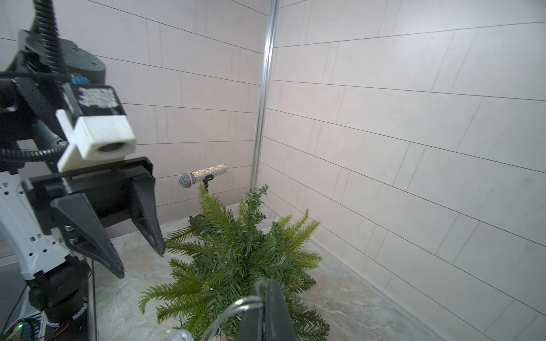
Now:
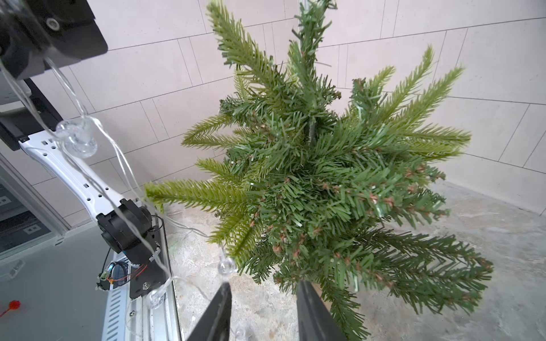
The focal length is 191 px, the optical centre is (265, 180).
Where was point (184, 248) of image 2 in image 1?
[115, 305]
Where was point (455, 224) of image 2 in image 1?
[337, 296]
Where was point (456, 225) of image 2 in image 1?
[337, 297]
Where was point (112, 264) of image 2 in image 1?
[21, 322]
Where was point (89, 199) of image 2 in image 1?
[31, 253]
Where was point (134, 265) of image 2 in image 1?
[53, 324]
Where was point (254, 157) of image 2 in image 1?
[210, 267]
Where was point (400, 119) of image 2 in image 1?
[295, 246]
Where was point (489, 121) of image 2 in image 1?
[360, 227]
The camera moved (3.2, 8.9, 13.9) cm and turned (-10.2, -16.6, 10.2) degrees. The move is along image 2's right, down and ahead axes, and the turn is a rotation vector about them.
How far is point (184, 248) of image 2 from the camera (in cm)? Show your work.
Same point in image 1: (115, 305)
Lens distortion: small, but non-square pixels can throw off triangulation
Depth by eye ~ 49.7 cm
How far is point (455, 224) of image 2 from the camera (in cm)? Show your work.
Same point in image 1: (337, 296)
Lens distortion: small, but non-square pixels can throw off triangulation
Depth by eye ~ 41.2 cm
